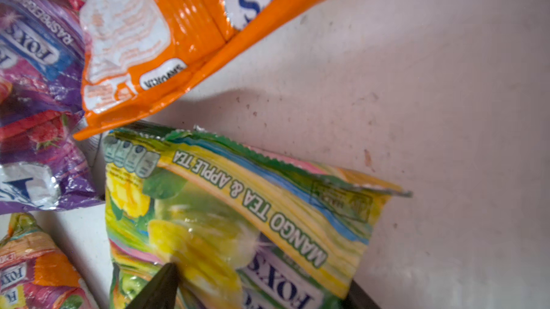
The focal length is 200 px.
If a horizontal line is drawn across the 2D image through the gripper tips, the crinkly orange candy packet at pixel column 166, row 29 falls above it.
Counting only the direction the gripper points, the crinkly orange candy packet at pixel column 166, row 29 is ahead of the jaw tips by 0.8 inches.
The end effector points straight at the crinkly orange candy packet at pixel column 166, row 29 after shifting 1.2 inches left and 3.7 inches up.
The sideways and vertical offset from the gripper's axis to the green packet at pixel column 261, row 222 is 0.2 inches right and 1.4 inches up.
